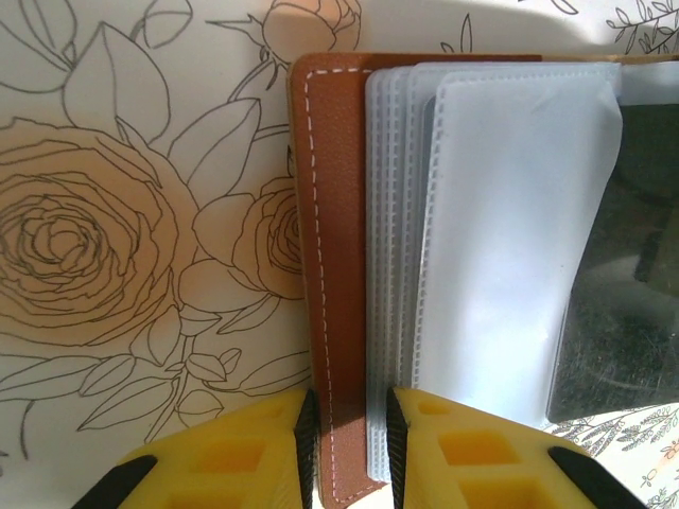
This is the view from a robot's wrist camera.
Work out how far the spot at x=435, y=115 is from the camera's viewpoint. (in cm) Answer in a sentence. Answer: It's 6.9 centimeters away.
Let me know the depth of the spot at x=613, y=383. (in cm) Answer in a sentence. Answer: I'd say 11.8 centimeters.
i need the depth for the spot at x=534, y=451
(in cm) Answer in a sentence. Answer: It's 6.3 centimeters away.
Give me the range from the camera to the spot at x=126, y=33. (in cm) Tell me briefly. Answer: Estimated at 6.4 centimeters.
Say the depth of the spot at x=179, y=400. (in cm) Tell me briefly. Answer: Maybe 8.4 centimeters.
